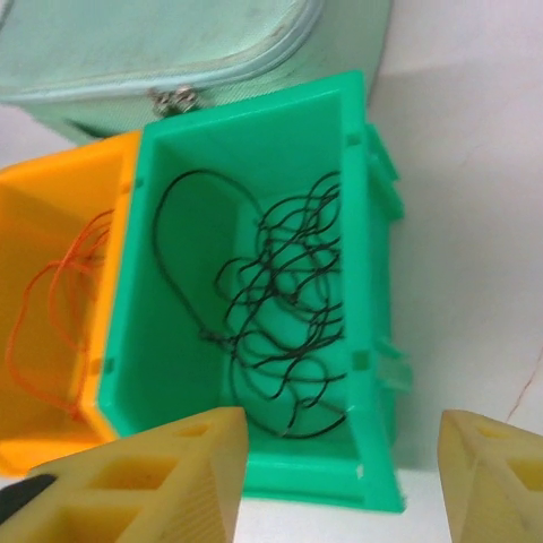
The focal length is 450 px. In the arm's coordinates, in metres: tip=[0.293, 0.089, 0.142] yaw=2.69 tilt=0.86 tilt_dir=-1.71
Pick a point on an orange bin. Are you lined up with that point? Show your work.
Orange bin: at (39, 204)
Going straight down, the gripper lands at: (435, 428)
Error right in the picture ~ -0.235 m
Error up in the picture ~ 0.134 m
Picture right, in the arm's axes = (cos(yaw), sin(yaw)) = (cos(2.69), sin(2.69)) = (-0.900, 0.436)
Picture up, in the arm's axes = (-sin(yaw), cos(yaw)) = (-0.436, -0.900)
Move = error right * picture right + error up * picture up = -0.235 * (-0.900, 0.436) + 0.134 * (-0.436, -0.900) = (0.153, -0.223) m
Target = tip + move = (0.293, 0.089) + (0.153, -0.223) = (0.446, -0.134) m
Length of the move = sqrt(0.153**2 + (-0.223)**2) = 0.270 m
Lined up (within 0.02 m)? 0.270 >= 0.02, so no
